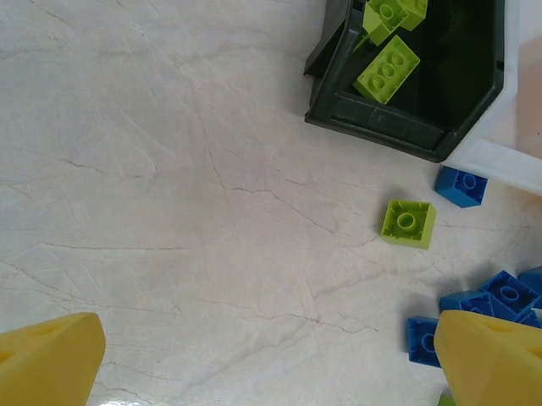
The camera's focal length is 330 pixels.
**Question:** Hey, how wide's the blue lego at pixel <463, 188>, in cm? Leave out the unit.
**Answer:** 2.7

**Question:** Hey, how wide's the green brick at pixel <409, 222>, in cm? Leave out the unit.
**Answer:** 3.5

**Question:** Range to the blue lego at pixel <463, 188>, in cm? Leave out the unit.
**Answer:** 27.7

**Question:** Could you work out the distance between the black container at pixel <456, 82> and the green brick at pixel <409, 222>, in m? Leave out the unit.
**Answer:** 0.117

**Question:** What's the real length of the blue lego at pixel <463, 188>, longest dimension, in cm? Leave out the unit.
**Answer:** 3.8

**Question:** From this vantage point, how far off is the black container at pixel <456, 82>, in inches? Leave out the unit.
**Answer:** 10.2

